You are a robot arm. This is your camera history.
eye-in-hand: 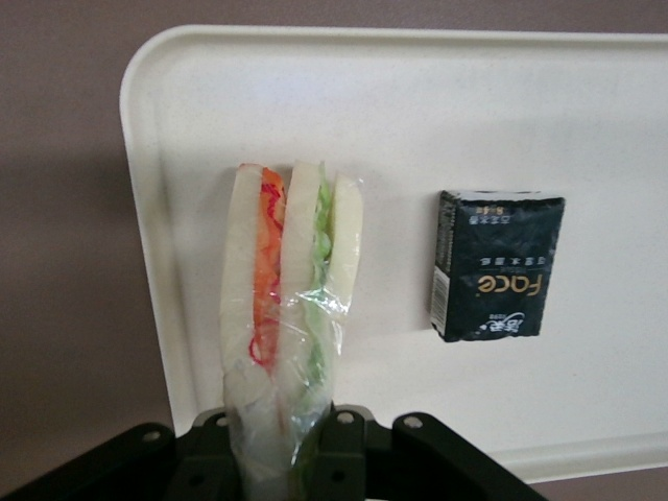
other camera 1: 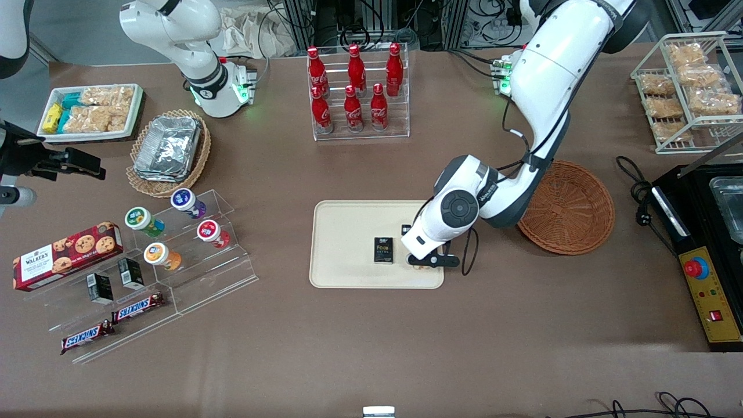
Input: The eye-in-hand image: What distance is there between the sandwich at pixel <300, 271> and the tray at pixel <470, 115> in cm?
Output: 12.5
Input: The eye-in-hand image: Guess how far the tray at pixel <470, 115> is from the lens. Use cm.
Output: 19.5
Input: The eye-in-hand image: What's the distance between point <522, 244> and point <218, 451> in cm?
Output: 15.1
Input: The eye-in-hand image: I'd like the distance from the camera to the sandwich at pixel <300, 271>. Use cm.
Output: 12.6
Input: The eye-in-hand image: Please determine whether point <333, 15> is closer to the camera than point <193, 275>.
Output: Yes
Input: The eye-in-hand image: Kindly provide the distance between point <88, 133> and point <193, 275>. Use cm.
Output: 7.9
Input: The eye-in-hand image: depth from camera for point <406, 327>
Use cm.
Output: 22.8
